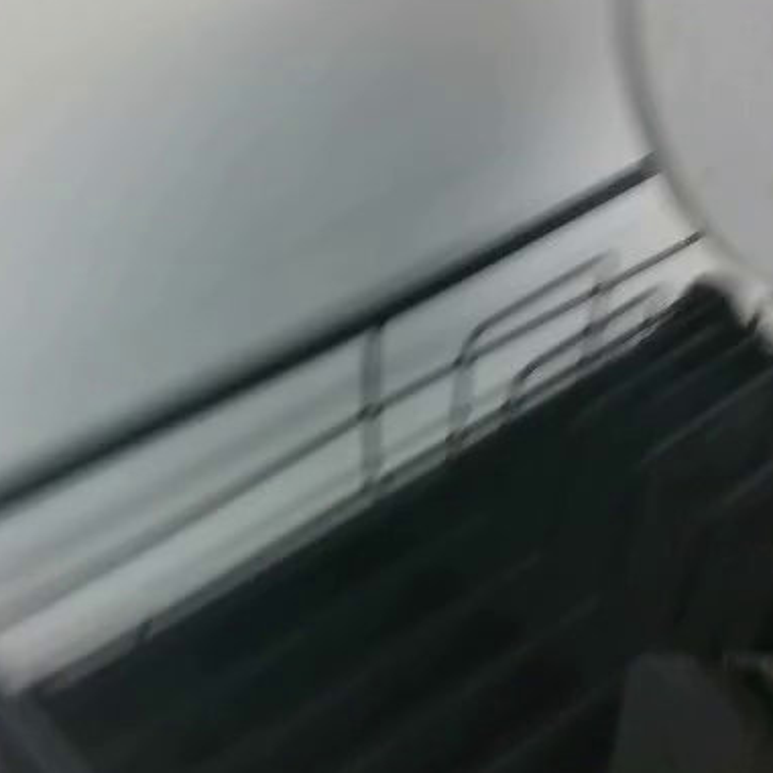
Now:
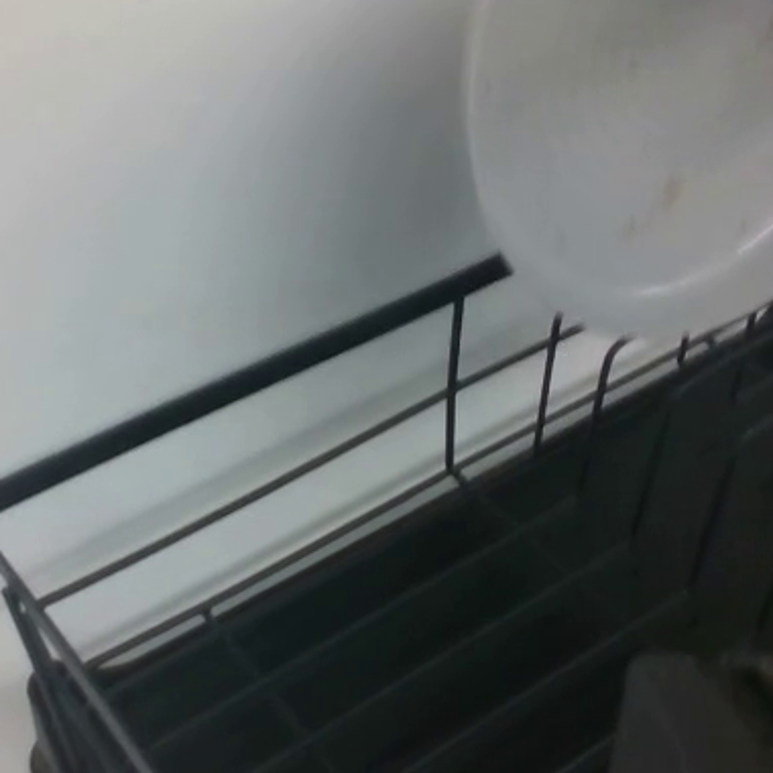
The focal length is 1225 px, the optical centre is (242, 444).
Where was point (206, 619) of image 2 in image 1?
[141, 641]
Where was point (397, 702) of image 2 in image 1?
[328, 709]
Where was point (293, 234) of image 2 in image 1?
[222, 264]
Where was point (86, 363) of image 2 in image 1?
[25, 392]
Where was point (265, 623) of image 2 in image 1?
[202, 636]
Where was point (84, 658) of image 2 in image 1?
[26, 681]
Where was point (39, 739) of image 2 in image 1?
out of view
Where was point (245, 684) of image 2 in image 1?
[184, 696]
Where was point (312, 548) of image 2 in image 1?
[245, 562]
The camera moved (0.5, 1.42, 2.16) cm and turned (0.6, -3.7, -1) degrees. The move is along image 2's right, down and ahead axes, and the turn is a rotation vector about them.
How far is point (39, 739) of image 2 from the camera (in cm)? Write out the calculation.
In image 1: out of view, so can't triangulate
Depth: about 44.0 cm
